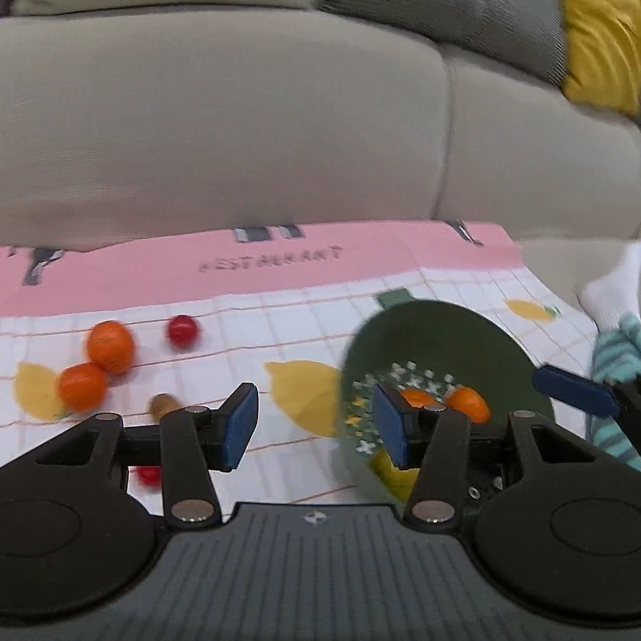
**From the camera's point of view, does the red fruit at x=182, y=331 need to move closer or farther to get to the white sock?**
Farther.

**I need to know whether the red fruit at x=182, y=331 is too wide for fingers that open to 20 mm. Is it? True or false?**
True.

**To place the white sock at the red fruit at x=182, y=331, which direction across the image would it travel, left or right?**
Left.

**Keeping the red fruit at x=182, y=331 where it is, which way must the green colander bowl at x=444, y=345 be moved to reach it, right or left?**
Left.

